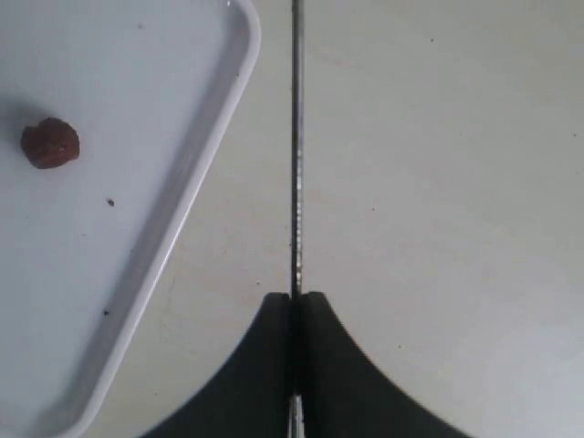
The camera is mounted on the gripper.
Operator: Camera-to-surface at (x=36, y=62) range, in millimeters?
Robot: 232 millimeters
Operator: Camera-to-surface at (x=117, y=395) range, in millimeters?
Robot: 238 millimeters
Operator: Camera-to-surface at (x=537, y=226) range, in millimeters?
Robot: 271 millimeters
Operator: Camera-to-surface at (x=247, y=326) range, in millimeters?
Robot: 248 millimeters
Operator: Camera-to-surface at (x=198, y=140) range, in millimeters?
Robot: 241 millimeters
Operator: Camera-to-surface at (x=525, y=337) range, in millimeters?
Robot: 270 millimeters
